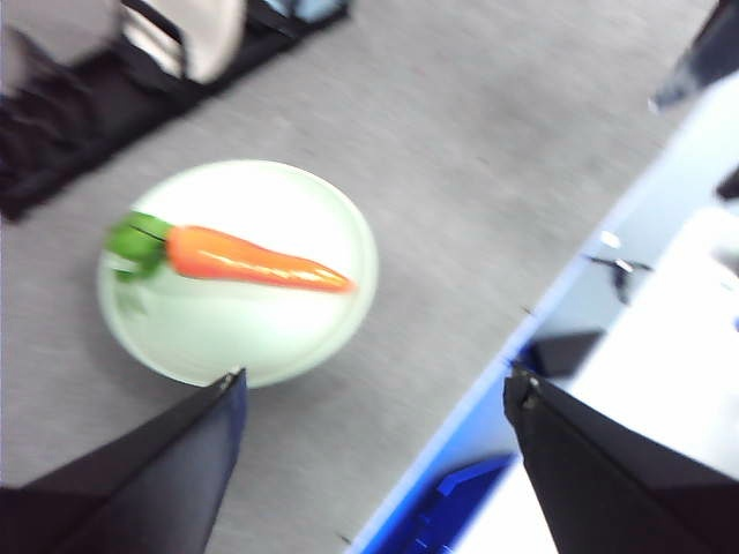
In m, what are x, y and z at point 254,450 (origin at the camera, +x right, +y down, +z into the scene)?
(-0.085, 0.120, 0.363)

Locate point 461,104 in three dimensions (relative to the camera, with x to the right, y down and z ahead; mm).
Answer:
(85, -178, 539)

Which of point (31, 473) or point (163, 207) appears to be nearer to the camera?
point (31, 473)

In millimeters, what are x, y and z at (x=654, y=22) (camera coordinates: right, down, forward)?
(329, -305, 628)

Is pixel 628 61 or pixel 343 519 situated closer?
pixel 343 519

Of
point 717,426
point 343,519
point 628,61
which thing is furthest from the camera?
point 628,61

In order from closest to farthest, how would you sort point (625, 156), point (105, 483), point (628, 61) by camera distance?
point (105, 483)
point (625, 156)
point (628, 61)

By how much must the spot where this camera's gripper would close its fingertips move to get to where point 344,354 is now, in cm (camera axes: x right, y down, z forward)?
(-2.6, 3.2, 26.8)

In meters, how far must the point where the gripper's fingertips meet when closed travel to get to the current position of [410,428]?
0.259

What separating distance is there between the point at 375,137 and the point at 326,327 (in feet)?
0.678

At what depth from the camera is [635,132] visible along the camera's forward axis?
0.537 meters

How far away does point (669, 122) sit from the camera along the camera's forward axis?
1.796 feet

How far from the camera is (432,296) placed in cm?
43.1

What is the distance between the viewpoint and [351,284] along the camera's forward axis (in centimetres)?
42.0

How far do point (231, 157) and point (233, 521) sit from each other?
1.017 ft

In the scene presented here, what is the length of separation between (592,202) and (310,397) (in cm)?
31.3

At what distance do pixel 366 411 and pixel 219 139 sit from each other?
0.961 feet

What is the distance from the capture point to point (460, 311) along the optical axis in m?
0.426

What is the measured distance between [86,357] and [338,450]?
7.81 inches

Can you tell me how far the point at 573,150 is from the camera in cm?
51.9

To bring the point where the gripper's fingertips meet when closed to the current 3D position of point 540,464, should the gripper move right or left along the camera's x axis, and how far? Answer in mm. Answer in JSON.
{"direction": "right", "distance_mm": 35}

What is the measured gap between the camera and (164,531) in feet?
0.301

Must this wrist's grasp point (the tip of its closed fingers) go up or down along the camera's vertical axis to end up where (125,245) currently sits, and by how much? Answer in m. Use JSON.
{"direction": "up", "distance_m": 0.051}

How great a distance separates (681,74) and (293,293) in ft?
0.962

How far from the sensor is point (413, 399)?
388 millimetres

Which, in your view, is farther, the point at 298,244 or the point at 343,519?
the point at 298,244

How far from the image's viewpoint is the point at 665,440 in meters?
0.382
